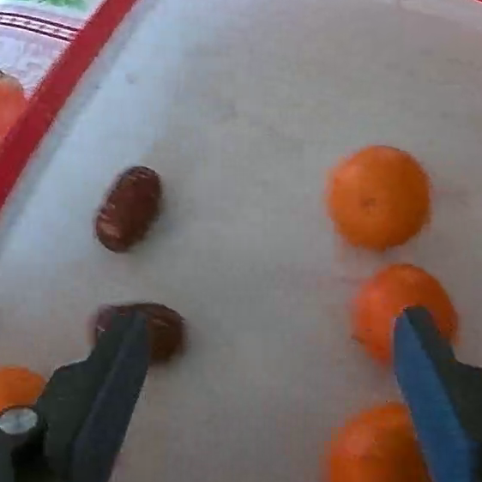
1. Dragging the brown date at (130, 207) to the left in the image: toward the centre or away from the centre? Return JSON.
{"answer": "away from the centre"}
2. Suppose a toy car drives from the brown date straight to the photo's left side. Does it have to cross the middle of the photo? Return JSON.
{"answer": "no"}
